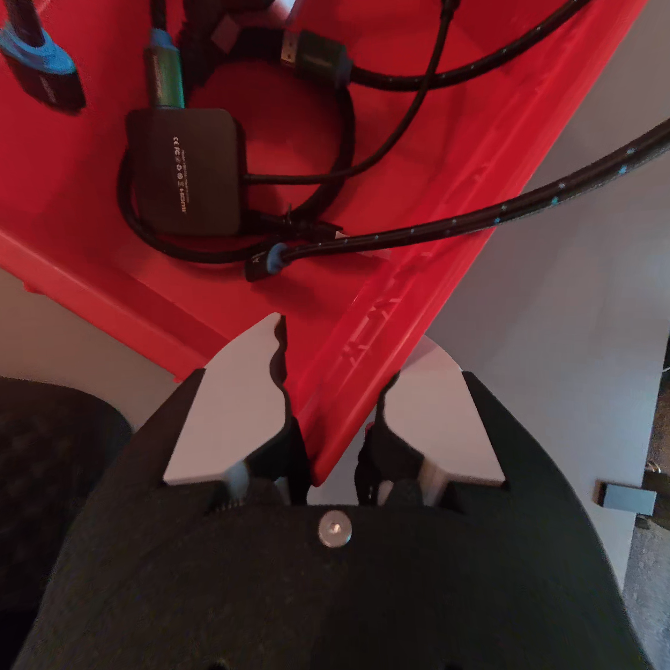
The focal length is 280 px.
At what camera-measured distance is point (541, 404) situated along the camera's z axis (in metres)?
0.21

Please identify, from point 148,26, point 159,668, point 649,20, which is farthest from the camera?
point 649,20

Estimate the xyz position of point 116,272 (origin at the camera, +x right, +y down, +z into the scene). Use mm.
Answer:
(-128, -37, 164)

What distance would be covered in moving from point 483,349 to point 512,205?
0.14 metres

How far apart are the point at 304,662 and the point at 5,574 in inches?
9.02

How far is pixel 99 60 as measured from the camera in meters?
0.15

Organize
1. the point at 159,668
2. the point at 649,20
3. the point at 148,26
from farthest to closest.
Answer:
the point at 649,20 > the point at 148,26 > the point at 159,668

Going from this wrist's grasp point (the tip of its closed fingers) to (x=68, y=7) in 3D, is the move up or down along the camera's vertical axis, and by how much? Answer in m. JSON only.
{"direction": "up", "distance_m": 0.142}

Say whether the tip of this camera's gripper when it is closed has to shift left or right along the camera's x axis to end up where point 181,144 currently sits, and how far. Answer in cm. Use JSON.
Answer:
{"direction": "left", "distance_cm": 7.6}

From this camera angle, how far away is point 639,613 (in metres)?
1.07

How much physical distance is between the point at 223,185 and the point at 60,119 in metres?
0.09

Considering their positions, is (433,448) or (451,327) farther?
(451,327)

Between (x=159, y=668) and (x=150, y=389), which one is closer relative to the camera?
(x=159, y=668)

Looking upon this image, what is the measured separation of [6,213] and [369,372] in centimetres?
19.5

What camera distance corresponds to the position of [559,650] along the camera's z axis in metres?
0.04

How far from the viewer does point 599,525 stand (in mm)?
216

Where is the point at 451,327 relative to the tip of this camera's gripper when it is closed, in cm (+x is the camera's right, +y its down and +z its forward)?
(8.3, 0.3, 5.5)

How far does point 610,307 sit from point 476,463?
0.23 metres

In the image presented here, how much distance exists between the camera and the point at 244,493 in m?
0.07

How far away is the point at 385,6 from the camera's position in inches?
6.89

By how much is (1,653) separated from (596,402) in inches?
18.74

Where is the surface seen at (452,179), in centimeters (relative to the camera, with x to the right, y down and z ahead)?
(6.4, -8.5, 15.3)

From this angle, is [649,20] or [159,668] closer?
[159,668]

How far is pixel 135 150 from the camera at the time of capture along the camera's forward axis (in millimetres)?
143

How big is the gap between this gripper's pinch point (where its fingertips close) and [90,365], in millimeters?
156

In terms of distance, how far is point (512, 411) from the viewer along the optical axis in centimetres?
20.7

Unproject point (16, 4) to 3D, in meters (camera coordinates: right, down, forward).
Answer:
(-0.103, -0.107, 0.091)
